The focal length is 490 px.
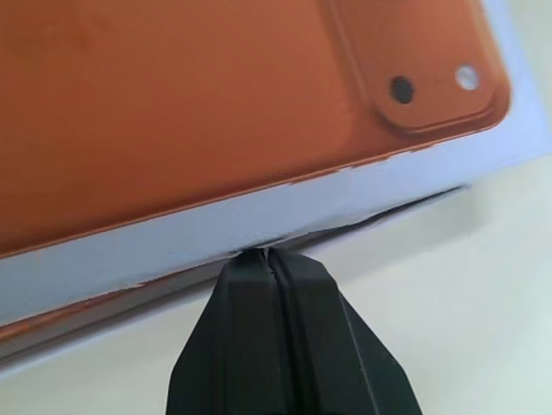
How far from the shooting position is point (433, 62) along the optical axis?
12.6 centimetres

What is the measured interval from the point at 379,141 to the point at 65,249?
7.1 centimetres

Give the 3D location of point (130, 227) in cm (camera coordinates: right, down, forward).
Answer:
(-2.4, 0.3, 7.9)

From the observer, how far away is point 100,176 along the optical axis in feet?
0.27

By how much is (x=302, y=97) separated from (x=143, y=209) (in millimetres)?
42

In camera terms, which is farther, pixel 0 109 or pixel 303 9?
pixel 303 9

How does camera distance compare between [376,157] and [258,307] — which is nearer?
[258,307]

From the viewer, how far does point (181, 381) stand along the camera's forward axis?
0.206 feet

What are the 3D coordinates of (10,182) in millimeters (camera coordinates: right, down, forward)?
(-43, -4, 76)

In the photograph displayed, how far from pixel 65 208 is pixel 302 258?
4.1 cm

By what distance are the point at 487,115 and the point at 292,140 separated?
0.06 meters

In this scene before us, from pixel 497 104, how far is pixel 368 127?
4.0 cm

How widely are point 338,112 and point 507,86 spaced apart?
0.05m

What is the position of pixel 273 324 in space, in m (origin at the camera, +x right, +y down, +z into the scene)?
(0.000, 0.017, 0.069)

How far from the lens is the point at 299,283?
76mm

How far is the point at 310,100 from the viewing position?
107 millimetres

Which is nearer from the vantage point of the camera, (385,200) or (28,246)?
(28,246)

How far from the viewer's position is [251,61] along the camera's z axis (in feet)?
0.33

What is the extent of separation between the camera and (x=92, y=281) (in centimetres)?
7.5

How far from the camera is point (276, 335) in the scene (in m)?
0.07

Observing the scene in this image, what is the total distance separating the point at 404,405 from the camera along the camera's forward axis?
0.06m
